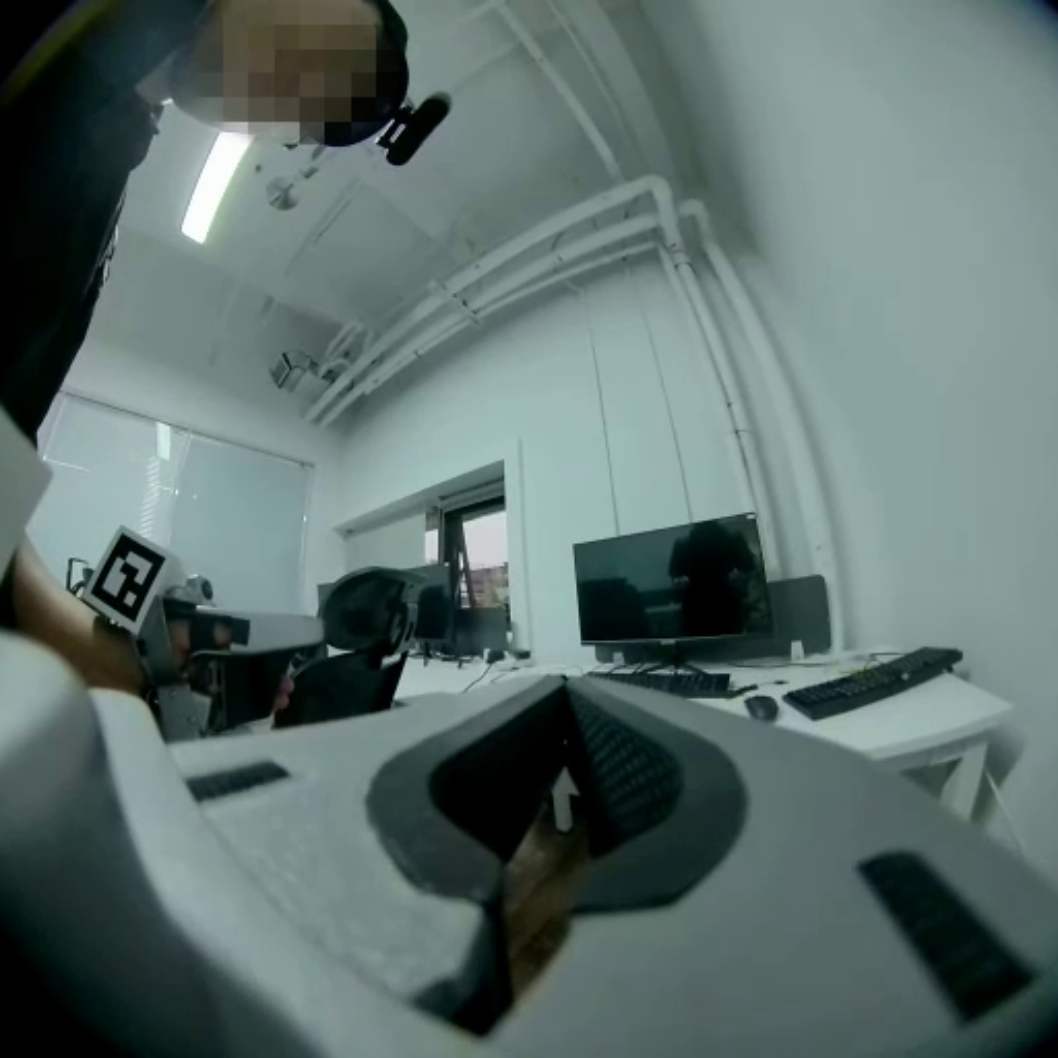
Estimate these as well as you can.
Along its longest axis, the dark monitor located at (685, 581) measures 0.607 m.
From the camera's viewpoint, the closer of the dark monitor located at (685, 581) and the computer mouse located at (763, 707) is the computer mouse.
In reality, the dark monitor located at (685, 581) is 0.342 m wide.
